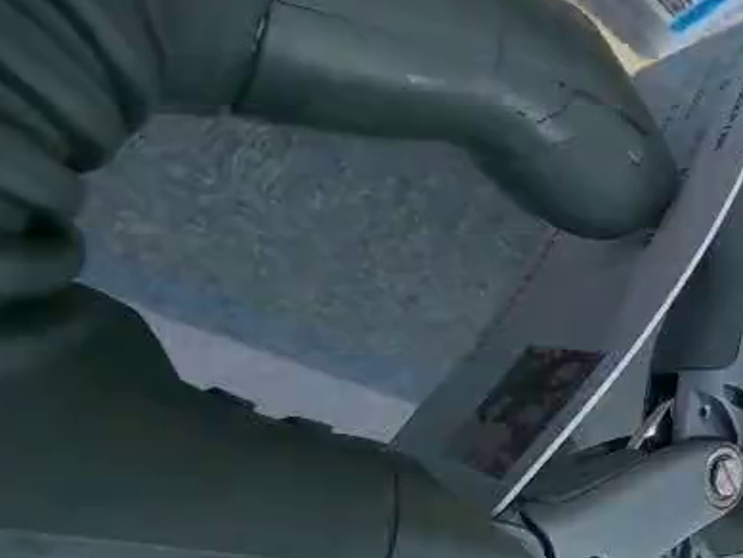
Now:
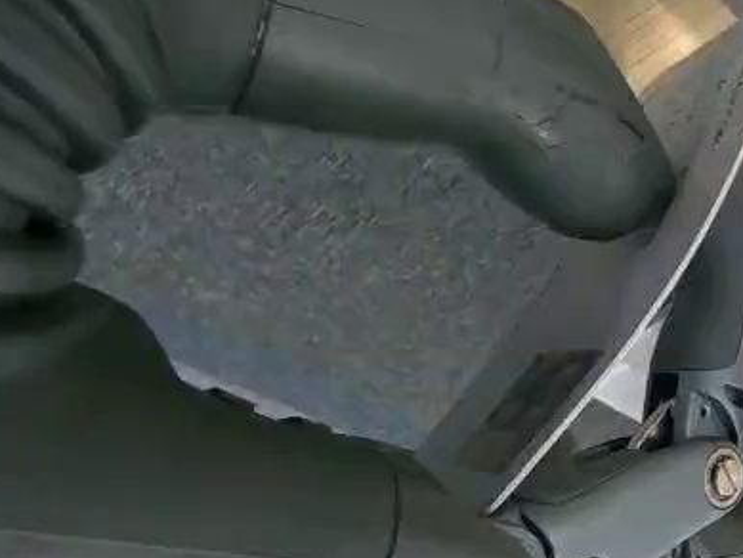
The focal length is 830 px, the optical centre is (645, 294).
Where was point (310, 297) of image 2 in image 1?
[252, 228]
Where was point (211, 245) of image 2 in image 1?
[140, 177]
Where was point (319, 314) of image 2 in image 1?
[264, 246]
